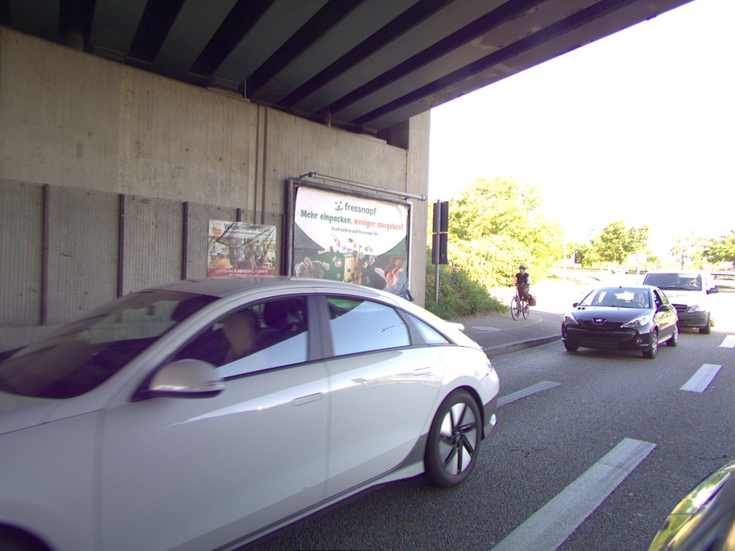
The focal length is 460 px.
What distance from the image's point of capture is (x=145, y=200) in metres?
7.36

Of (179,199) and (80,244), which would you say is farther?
(179,199)

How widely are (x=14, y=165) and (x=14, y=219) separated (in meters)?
0.74

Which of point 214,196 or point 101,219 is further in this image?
point 214,196

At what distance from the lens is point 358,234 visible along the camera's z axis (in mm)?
10685

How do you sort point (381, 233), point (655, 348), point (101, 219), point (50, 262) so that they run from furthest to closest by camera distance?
point (381, 233) → point (655, 348) → point (101, 219) → point (50, 262)

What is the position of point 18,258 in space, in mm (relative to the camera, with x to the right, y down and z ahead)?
(-4988, -231, 6142)

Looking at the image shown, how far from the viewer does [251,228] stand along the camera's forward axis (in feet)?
28.8

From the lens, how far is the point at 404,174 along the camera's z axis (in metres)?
11.9

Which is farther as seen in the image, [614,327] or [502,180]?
[502,180]

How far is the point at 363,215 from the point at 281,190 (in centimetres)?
229

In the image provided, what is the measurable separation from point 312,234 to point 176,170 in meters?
3.09

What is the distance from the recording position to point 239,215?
28.1ft

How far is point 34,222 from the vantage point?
627 centimetres

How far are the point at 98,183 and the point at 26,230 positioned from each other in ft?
4.00

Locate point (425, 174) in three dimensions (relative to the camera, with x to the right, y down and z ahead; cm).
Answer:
(154, -264, 1252)

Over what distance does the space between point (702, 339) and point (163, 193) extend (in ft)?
42.6

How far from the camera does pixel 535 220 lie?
62.9m

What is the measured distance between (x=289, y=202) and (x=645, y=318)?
24.1 ft

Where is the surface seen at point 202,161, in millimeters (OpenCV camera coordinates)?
(-2999, -1999, 8064)

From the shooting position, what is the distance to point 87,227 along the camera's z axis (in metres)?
6.76

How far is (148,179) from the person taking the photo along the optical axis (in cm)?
740

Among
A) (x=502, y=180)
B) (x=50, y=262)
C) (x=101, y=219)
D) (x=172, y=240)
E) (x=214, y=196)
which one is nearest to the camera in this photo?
(x=50, y=262)
